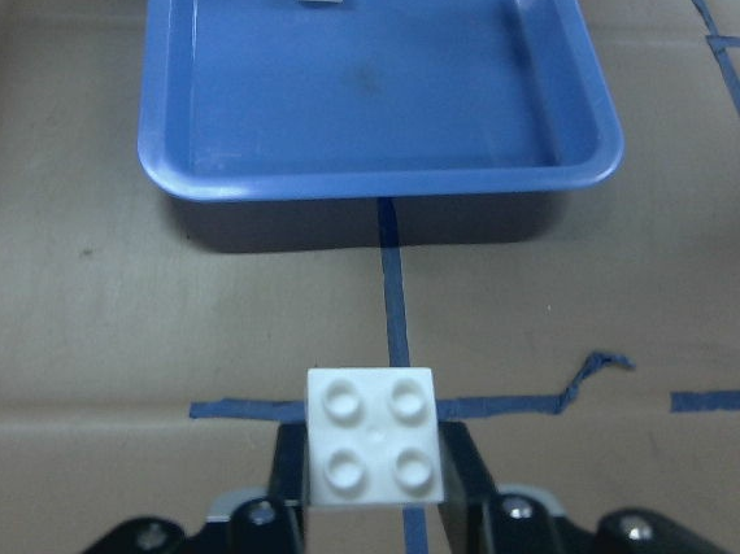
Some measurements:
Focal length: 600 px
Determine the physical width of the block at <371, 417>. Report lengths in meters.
0.031 meters
